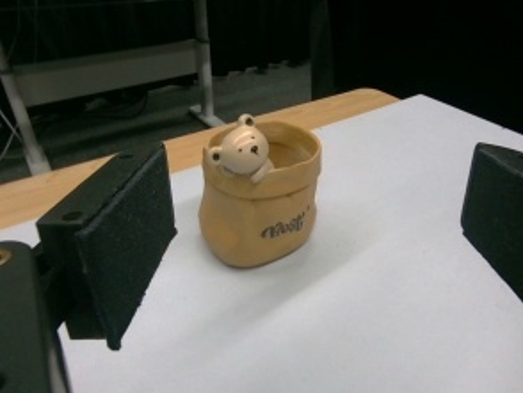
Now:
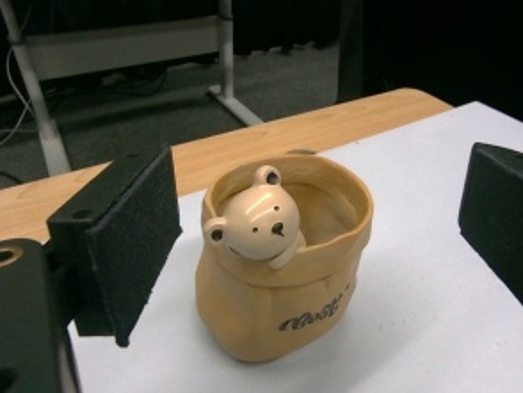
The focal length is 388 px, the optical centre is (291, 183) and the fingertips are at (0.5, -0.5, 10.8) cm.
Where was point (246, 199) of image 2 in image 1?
[233, 134]
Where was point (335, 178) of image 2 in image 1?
[295, 135]
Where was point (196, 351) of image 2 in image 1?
[201, 265]
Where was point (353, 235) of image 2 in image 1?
[307, 163]
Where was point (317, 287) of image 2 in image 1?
[285, 201]
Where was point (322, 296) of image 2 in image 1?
[289, 210]
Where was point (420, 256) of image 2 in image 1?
[369, 202]
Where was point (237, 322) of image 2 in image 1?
[230, 232]
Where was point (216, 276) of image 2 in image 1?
[214, 199]
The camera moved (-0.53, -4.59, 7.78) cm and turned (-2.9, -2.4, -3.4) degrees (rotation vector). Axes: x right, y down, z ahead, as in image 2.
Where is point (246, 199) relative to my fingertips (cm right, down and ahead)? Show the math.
In image 1: (233, 134)
Lens distortion: small
Corrected for the turn = (233, 134) rotated by (2.9, 2.4, 3.4) degrees = (253, 111)
Parallax in y = 111 − 199 = -88 px
Pixels from centre = 111 − 183 = -72 px
Depth = (focal length × move down − pixels from centre × move ahead) ÷ parallax = (388 × (-4.59) − (-72) × 7.78) ÷ (-88) = (-1780.92 − (-560.16)) ÷ (-88) = -1220.76 ÷ (-88) = 13.9 cm
Right of the camera = (x − centre x) × depth ÷ focal length = (246 − 291) × 13.9 ÷ 388 = -1.6 cm
Down from the camera = (y − centre y) × depth ÷ focal length = (199 − 183) × 13.9 ÷ 388 = 0.6 cm
Offset = (right, down, depth) − fingertips = (-1.6, 0.6, 13.9) − (0.5, -0.5, 10.8) = (-2.1, 1.1, 3.1) cm
Between the fingers? no
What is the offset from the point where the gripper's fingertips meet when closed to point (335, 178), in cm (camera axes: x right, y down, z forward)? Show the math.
In image 1: (295, 135)
Lens distortion: small
Corrected for the turn = (295, 135) rotated by (2.9, 2.4, 3.4) degrees = (315, 116)
Parallax in y = 116 − 178 = -62 px
Pixels from centre = 116 − 183 = -67 px
Depth = (focal length × move down − pixels from centre × move ahead) ÷ parallax = (388 × (-4.59) − (-67) × 7.78) ÷ (-62) = (-1780.92 − (-521.26)) ÷ (-62) = -1259.66 ÷ (-62) = 20.3 cm
Right of the camera = (x − centre x) × depth ÷ focal length = (335 − 291) × 20.3 ÷ 388 = 2.3 cm
Down from the camera = (y − centre y) × depth ÷ focal length = (178 − 183) × 20.3 ÷ 388 = -0.3 cm
Offset = (right, down, depth) − fingertips = (2.3, -0.3, 20.3) − (0.5, -0.5, 10.8) = (1.8, 0.2, 9.5) cm
Between the fingers? no
